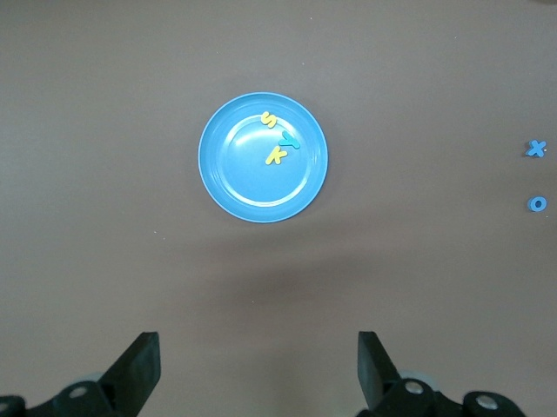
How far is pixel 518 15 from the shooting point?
1.625 ft

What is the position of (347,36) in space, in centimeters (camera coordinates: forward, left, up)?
(50.3, -10.0, 26.4)

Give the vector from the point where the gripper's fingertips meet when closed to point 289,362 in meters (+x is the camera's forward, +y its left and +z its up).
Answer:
(0.427, -0.025, -0.203)

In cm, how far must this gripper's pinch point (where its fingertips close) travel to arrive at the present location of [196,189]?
41.1

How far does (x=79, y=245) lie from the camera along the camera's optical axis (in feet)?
1.840

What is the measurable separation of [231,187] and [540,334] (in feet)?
1.922

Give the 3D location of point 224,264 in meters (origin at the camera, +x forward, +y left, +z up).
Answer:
(0.563, 0.094, -0.087)

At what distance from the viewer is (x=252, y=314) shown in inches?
22.71

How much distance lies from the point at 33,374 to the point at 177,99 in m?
0.554

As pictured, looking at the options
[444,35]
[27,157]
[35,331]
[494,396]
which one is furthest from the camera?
[35,331]

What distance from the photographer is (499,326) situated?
576 millimetres

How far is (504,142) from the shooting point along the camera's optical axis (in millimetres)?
526

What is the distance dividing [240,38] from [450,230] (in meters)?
0.449

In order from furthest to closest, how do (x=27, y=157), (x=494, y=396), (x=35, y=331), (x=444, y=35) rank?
(x=35, y=331), (x=27, y=157), (x=444, y=35), (x=494, y=396)

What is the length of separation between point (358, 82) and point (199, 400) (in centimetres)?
60.7

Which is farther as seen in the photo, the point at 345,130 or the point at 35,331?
the point at 35,331

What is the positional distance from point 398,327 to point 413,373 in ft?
0.303

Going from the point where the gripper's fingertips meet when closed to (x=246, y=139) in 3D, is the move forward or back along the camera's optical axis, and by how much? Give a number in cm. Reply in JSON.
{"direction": "forward", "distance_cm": 35.9}

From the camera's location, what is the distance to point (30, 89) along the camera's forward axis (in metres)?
0.520

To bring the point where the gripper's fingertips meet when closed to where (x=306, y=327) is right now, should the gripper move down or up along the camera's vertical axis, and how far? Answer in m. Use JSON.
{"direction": "down", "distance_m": 0.137}

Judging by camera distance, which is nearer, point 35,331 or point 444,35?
point 444,35

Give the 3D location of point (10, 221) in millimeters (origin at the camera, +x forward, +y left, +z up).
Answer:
(555, 449, -16)

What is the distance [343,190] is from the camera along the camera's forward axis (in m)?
0.541

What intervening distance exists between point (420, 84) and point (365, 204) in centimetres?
20.2

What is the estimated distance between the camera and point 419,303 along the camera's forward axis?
570mm

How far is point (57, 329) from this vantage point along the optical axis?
1.924 feet

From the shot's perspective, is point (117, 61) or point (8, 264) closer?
point (117, 61)
